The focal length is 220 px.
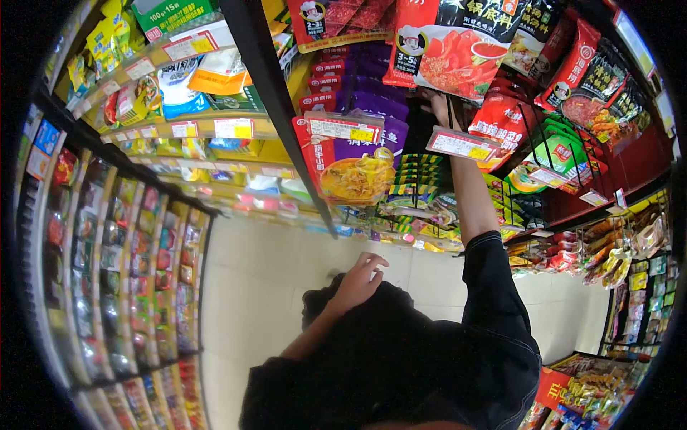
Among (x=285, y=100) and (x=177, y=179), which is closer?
(x=285, y=100)

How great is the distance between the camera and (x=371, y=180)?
46.0 cm

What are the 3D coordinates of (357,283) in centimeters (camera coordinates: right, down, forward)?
(1.5, 16.1, 47.0)

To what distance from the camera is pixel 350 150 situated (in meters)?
0.402

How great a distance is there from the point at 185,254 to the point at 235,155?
1.291 metres

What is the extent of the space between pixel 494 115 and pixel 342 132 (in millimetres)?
368

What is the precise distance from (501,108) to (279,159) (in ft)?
1.771

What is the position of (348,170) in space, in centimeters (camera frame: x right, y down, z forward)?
(-0.4, -8.2, 44.6)

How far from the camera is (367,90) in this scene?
345 mm

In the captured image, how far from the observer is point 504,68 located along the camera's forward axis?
350mm

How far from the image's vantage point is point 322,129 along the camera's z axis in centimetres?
28.2

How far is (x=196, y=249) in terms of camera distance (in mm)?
1354

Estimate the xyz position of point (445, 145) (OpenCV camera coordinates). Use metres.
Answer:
(0.127, -0.087, 0.264)

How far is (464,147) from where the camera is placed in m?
0.258

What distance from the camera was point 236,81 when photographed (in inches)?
10.00

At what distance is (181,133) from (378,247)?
53.63 inches

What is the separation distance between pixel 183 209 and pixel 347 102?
4.501 feet

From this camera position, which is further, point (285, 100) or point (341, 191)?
point (341, 191)

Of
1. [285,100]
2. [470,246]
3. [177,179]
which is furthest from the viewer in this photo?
[177,179]

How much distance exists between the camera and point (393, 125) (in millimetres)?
339

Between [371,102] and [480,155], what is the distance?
203 millimetres

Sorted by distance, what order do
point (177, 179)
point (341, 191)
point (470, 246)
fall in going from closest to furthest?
point (470, 246) < point (341, 191) < point (177, 179)
